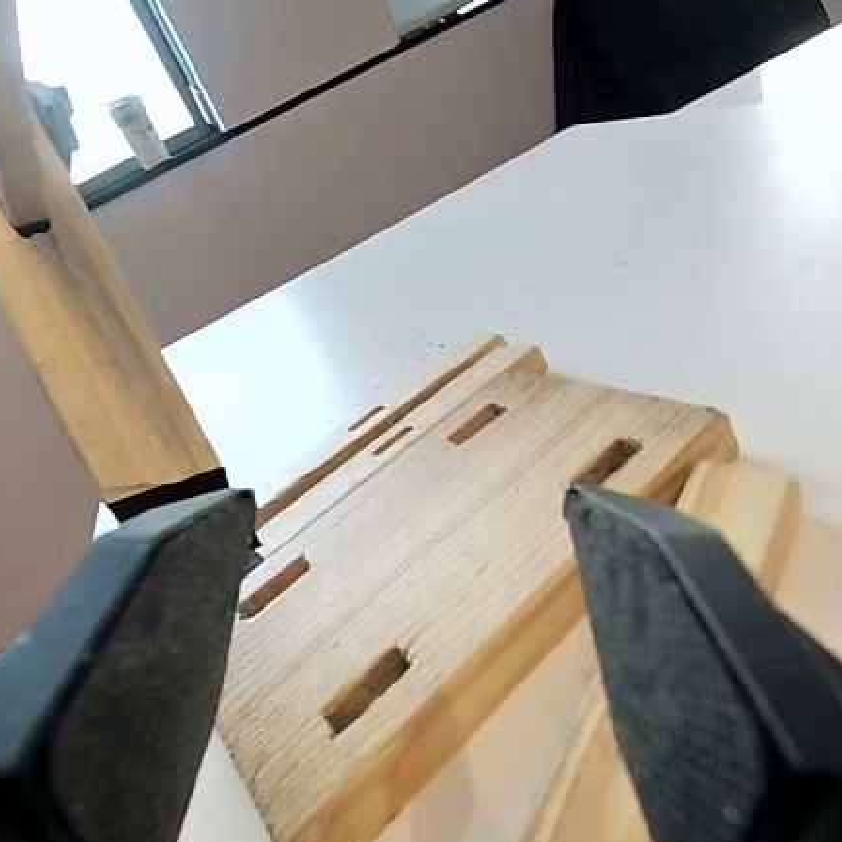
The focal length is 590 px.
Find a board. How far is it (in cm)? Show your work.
Location: (417, 590)
Edge pixels: (237, 766), (593, 385)
Size in pixels = √((593 − 237)² + (766 − 385)²) = 521 px
Physical size ≈ 20.9 cm
Distance = focal length × physical size / size in pixels = 590 × 20.9 / 521 = 23.7 cm
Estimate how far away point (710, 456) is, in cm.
22.3
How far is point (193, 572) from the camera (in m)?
0.080
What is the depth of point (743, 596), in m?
0.063
